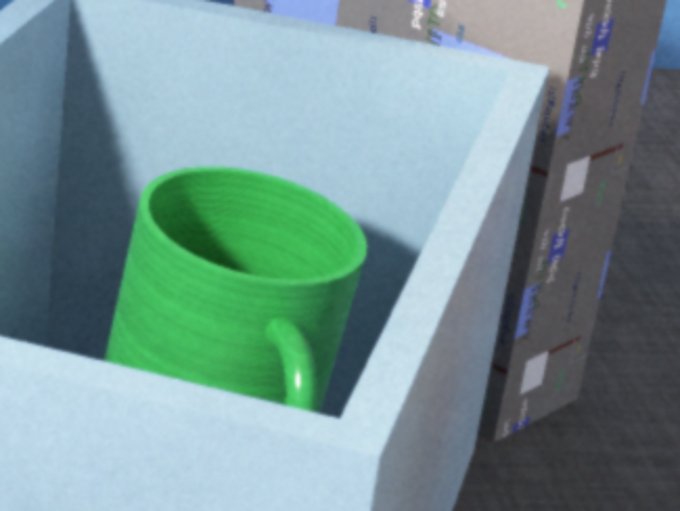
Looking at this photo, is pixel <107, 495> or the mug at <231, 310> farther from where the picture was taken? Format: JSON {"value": "mug at <231, 310>"}
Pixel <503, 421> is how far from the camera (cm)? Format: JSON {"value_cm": 81.6}
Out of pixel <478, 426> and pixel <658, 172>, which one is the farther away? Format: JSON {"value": "pixel <658, 172>"}
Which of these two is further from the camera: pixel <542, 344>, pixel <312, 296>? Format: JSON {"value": "pixel <542, 344>"}
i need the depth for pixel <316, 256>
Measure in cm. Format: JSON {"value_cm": 70.7}
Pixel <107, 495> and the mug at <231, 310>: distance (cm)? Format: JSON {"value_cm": 15.6}
